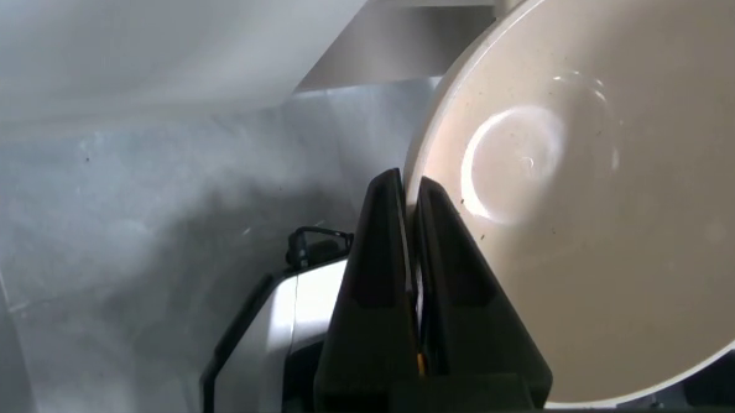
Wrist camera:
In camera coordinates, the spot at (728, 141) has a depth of 13.7 cm.
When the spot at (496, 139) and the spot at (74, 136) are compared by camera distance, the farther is the spot at (74, 136).
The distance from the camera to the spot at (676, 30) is 12.7 cm.
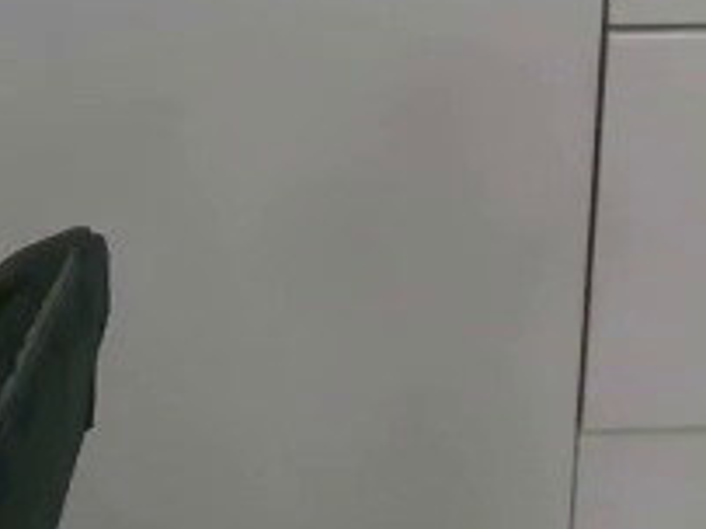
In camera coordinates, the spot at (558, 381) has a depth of 53.6 cm.
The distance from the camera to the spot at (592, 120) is 45.1 cm.
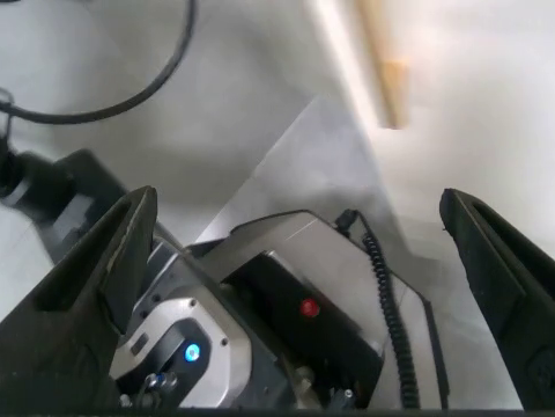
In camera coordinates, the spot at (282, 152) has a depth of 98.9 cm.
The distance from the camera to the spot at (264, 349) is 41.4 cm.
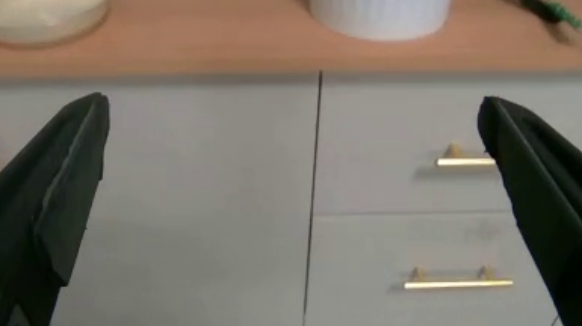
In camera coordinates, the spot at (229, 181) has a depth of 56.5 cm.
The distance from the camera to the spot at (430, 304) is 76.0 cm.
